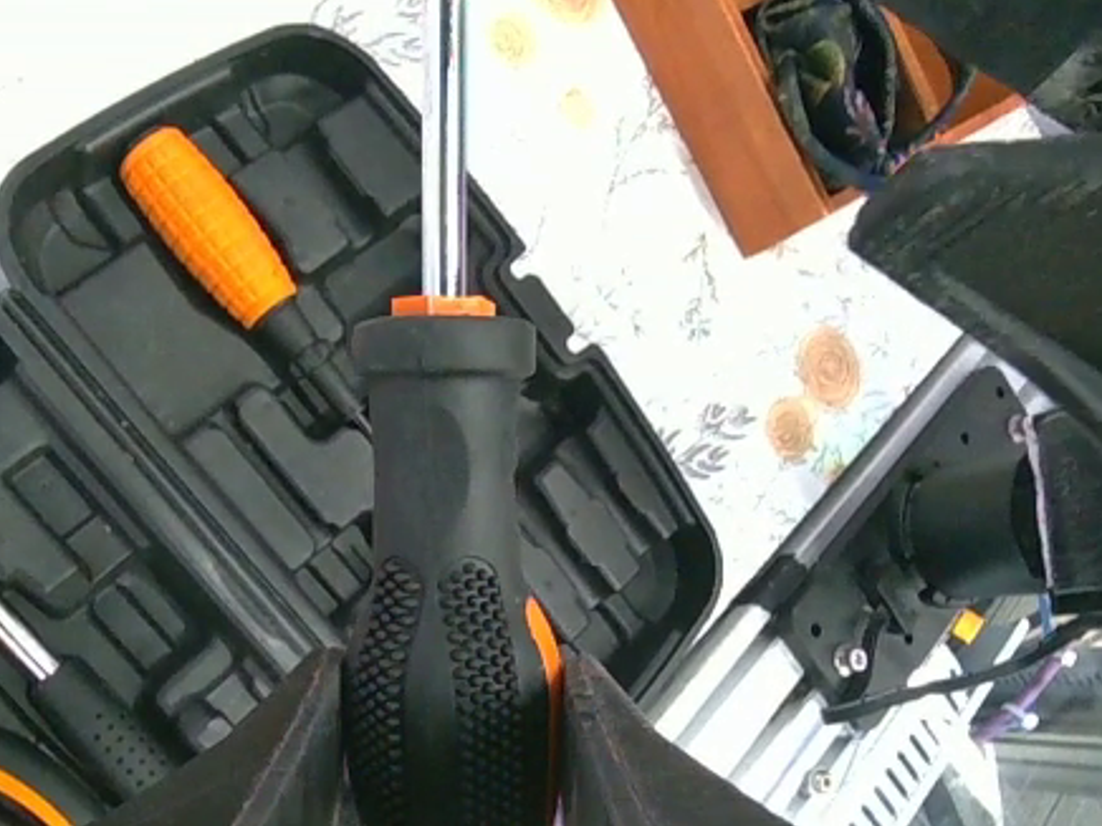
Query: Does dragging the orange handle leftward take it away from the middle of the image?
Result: yes
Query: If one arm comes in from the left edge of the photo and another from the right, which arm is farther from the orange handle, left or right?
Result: right
